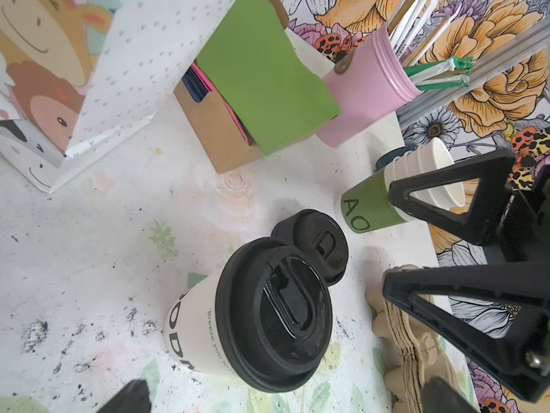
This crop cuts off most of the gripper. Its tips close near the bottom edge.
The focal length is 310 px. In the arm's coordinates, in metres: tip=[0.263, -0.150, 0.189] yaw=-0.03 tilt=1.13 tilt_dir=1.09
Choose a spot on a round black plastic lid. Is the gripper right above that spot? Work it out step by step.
Round black plastic lid: at (309, 228)
Spot straight below the gripper: (107, 399)
Offset right in the image ~ 0.154 m
Offset up in the image ~ 0.156 m
Image right, in the arm's axes = (cos(yaw), sin(yaw)) = (cos(-0.03), sin(-0.03)) = (1.000, -0.030)
Image up, in the arm's axes = (-sin(yaw), cos(yaw)) = (0.030, 1.000)
Move = offset right * image right + offset up * image up = 0.154 * (1.000, -0.030) + 0.156 * (0.030, 1.000) = (0.159, 0.151) m
Goal = tip + move = (0.263, -0.150) + (0.159, 0.151) = (0.422, 0.001) m
Distance to move = sqrt(0.159**2 + 0.151**2) = 0.219 m
Lined up (within 0.02 m)? 0.219 >= 0.02, so no
